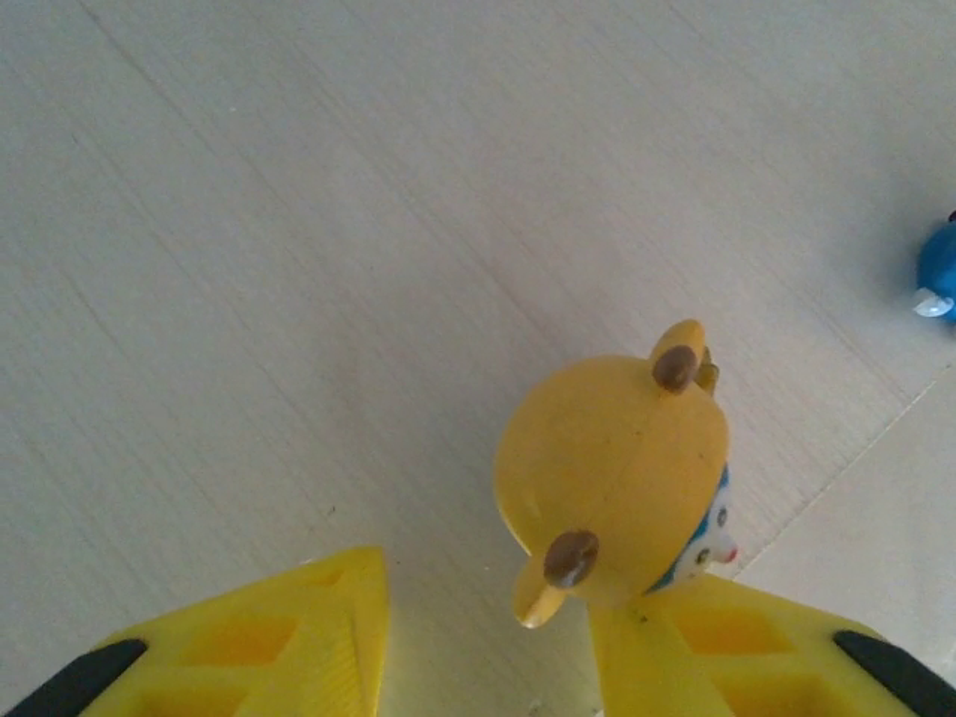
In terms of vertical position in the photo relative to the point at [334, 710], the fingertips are further up.
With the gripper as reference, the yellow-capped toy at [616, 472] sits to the right.
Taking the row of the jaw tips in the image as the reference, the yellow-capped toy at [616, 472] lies above it.
